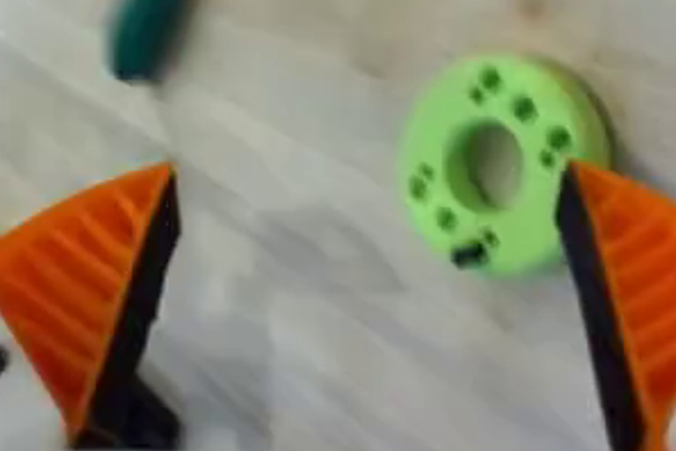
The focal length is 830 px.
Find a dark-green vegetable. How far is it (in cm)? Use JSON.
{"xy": [151, 12], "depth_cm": 49.0}
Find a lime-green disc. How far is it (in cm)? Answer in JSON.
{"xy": [497, 162], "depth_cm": 34.6}
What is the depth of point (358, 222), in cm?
40.2
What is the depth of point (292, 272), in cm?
43.4
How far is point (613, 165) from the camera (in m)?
0.311
